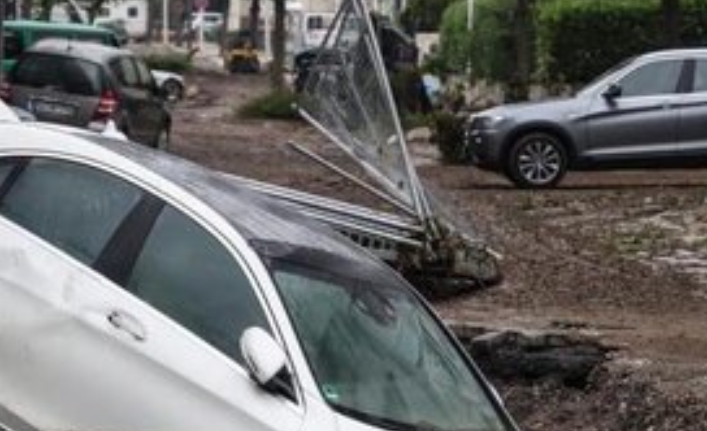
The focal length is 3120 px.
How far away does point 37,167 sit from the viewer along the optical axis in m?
12.7

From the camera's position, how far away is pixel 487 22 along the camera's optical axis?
62.6 metres

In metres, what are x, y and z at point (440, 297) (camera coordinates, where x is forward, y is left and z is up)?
(20.51, -0.57, -0.54)

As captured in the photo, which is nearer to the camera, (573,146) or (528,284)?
(528,284)

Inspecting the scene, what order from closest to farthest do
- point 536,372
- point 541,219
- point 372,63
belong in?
point 536,372
point 372,63
point 541,219

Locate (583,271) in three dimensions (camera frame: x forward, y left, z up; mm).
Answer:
(23717, -1750, -425)

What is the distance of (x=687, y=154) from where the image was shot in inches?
1397

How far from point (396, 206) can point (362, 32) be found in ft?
6.81

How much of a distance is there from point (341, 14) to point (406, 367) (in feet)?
38.8

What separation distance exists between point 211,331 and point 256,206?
126 cm

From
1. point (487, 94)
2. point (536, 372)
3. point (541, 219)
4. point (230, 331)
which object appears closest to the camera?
point (230, 331)

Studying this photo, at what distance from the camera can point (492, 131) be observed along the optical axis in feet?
116

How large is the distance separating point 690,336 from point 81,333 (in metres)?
7.89

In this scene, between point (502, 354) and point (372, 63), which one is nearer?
point (502, 354)

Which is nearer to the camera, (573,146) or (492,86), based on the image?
(573,146)

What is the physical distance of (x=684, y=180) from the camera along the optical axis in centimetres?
3554

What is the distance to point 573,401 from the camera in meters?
17.4

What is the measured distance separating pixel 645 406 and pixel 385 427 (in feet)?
16.9

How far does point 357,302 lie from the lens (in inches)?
463

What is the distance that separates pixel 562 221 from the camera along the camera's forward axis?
30.1m

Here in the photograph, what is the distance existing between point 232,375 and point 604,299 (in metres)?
10.8

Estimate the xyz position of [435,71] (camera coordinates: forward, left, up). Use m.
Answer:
(62.94, -1.65, 2.91)

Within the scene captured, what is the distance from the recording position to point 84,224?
12.3 meters
